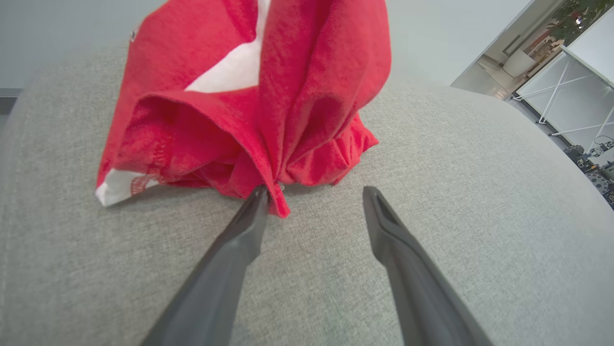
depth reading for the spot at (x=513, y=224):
22.7cm
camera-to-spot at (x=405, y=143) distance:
23.7cm
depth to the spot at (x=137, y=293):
10.2cm
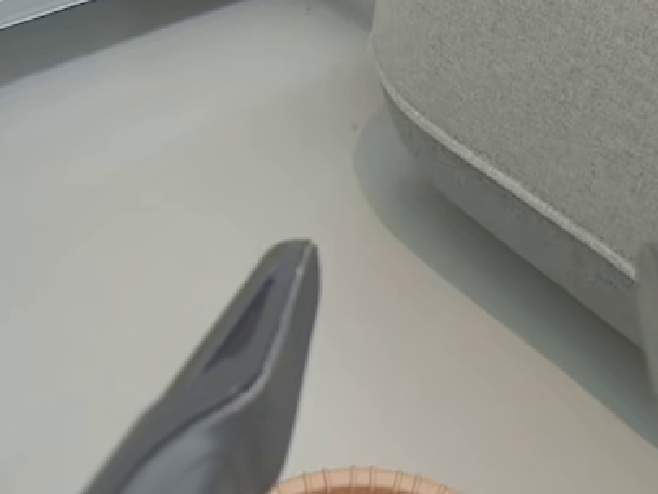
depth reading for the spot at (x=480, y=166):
43.3cm
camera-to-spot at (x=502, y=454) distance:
44.9cm
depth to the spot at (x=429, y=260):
54.0cm
